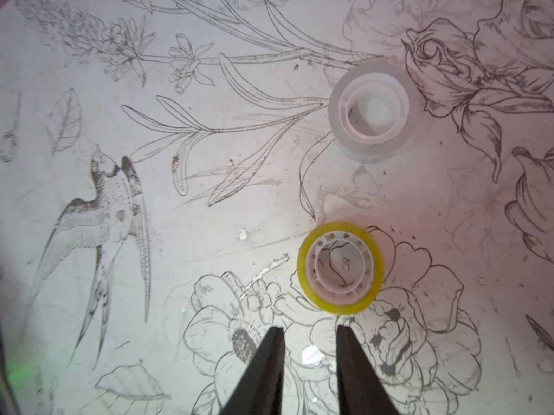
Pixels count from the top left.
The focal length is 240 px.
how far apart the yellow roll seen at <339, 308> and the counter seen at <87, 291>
roughly 0.183 m

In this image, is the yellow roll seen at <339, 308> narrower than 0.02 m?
no

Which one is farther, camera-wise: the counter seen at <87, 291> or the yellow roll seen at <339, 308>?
the counter

